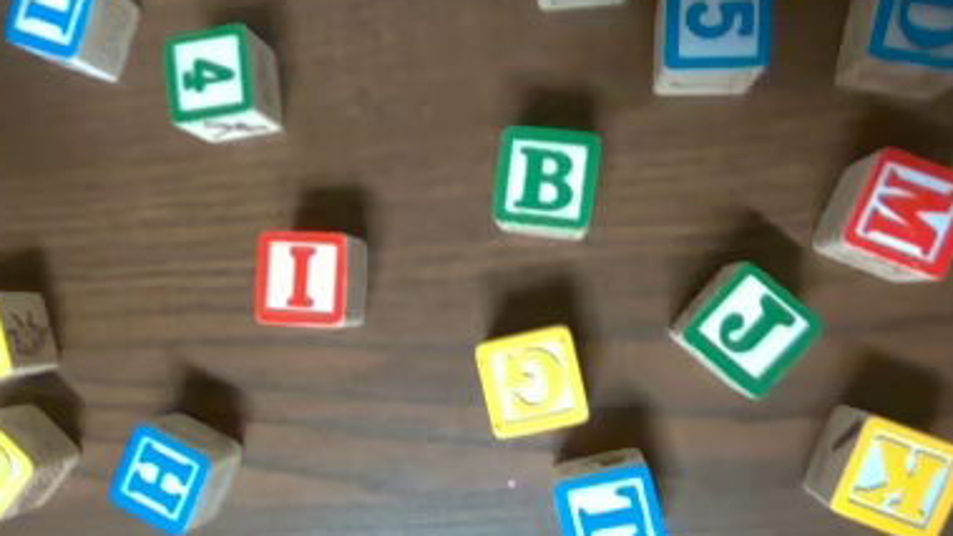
> Someone wants to drag the yellow-faced cube located at (x=534, y=386) to the green-edged cube located at (x=745, y=325). Do they drag it right or left in the picture?
right
> Is the yellow-faced cube located at (x=534, y=386) less broad than 70 millimetres? Write 1 for yes and 0 for no.
1
> Is the green-edged cube located at (x=745, y=325) too wide to fit between the fingers when they open to 60 millimetres? Write 1 for yes and 0 for no.
0
